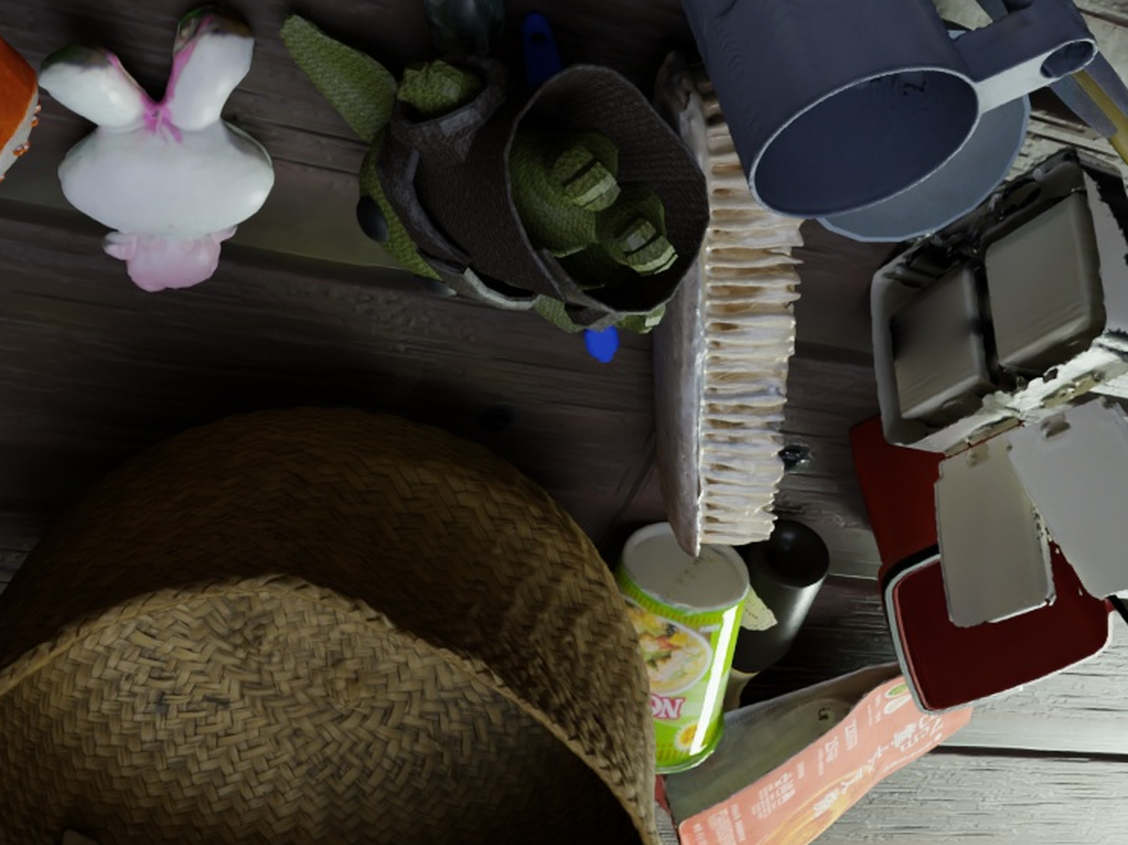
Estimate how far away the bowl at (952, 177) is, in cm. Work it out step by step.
Edge pixels: (826, 230), (1028, 101)
Actual size parallel to the image plane: about 10.3 cm
Apparent size = sqrt((1028 - 826)^2 + (230 - 101)^2) = 240 px
Focal length: about 1400 px
Distance from the camera = focal length * actual size / apparent size = 1400 * 10.3 / 240 = 60.1 cm
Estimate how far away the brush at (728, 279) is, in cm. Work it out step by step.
Edge pixels: (700, 68), (693, 553)
Actual size parallel to the image plane: about 21.7 cm
Apparent size = sqrt((700 - 693)^2 + (553 - 68)^2) = 485 px
Distance from the camera = focal length * actual size / apparent size = 1400 * 21.7 / 485 = 62.6 cm
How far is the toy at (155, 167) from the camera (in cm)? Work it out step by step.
Edge pixels: (99, 49), (151, 292)
Actual size parallel to the image plane: about 9.5 cm
Apparent size = sqrt((151 - 99)^2 + (292 - 49)^2) = 249 px
Distance from the camera = focal length * actual size / apparent size = 1400 * 9.5 / 249 = 53.4 cm
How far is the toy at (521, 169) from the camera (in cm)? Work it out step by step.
Edge pixels: (284, 23), (658, 320)
Actual size parallel to the image plane: about 17.9 cm
Apparent size = sqrt((658 - 284)^2 + (320 - 23)^2) = 478 px
Distance from the camera = focal length * actual size / apparent size = 1400 * 17.9 / 478 = 52.4 cm
